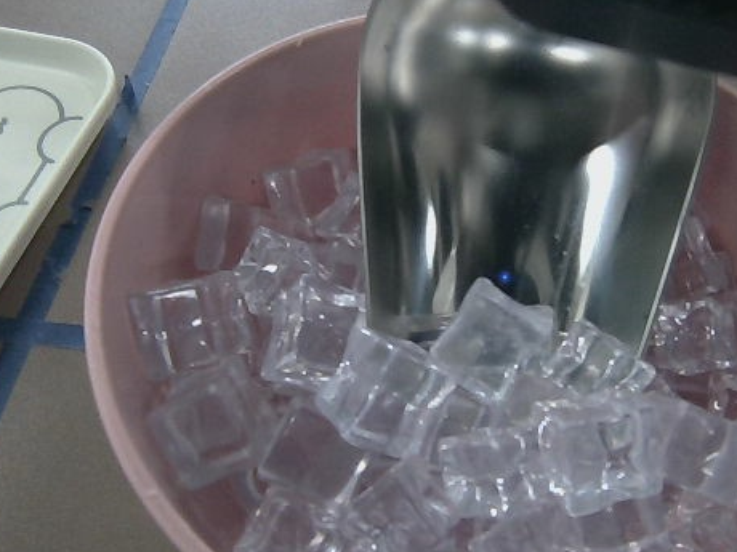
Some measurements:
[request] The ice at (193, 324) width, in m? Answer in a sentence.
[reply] The width across the ice at (193, 324) works out to 0.030 m.
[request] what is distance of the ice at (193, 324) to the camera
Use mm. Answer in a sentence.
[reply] The depth of the ice at (193, 324) is 189 mm.
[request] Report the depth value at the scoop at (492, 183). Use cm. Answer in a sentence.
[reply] Measured from the camera, the scoop at (492, 183) is 20.2 cm away.
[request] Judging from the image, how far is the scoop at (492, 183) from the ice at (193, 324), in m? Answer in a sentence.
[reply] The actual distance between the scoop at (492, 183) and the ice at (193, 324) is close to 0.087 m.
